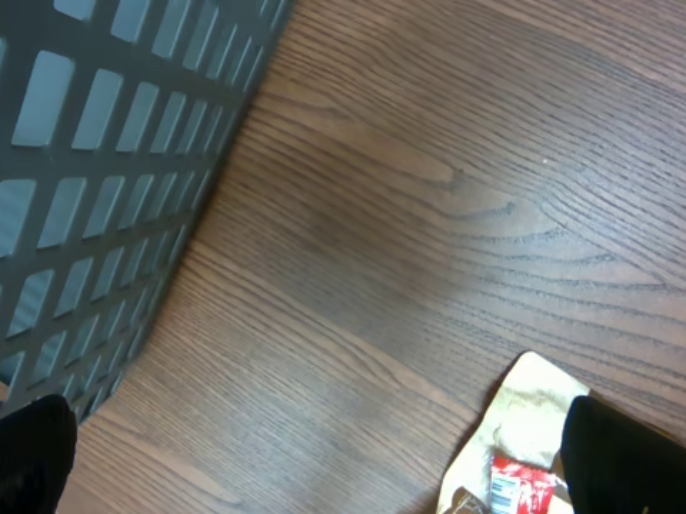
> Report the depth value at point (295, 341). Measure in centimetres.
31.9 cm
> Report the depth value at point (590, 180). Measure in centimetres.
27.1 cm
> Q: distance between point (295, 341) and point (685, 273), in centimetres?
23.4 cm
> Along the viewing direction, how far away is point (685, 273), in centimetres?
26.9 cm
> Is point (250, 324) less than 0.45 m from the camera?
yes
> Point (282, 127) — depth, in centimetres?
29.8 cm
